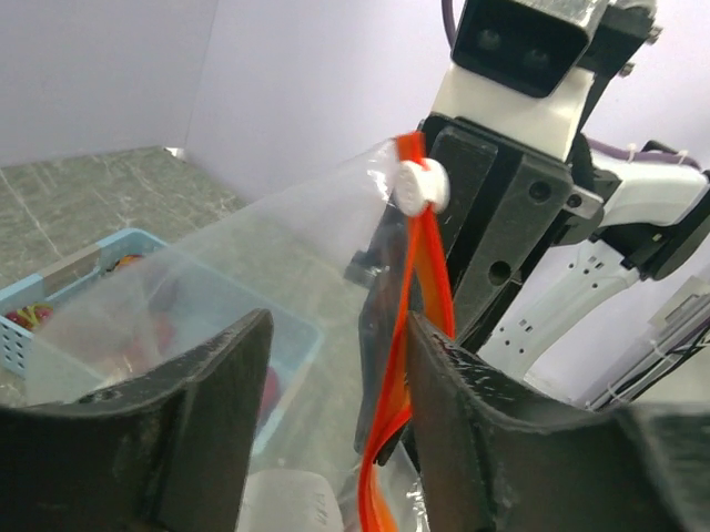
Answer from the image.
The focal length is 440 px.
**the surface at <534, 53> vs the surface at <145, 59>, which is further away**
The surface at <145, 59>.

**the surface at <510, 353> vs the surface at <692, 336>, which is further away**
The surface at <692, 336>.

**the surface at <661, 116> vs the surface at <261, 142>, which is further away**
The surface at <261, 142>.

